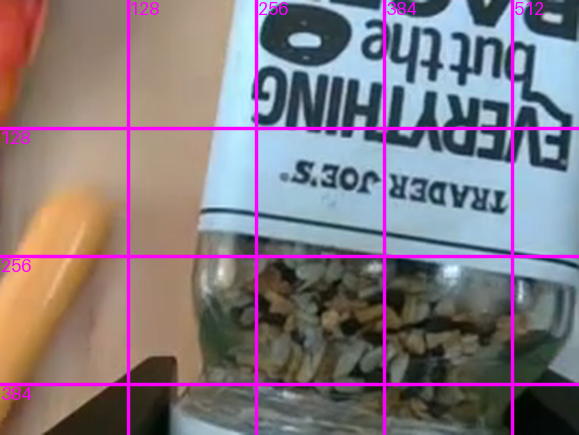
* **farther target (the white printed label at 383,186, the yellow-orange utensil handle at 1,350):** yellow-orange utensil handle
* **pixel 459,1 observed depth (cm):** 8
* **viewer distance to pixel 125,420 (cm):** 8
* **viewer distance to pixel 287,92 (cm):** 8
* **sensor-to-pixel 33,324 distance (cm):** 17
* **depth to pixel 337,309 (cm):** 7
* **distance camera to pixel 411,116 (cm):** 8
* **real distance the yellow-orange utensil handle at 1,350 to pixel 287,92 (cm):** 13
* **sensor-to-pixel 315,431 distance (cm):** 7
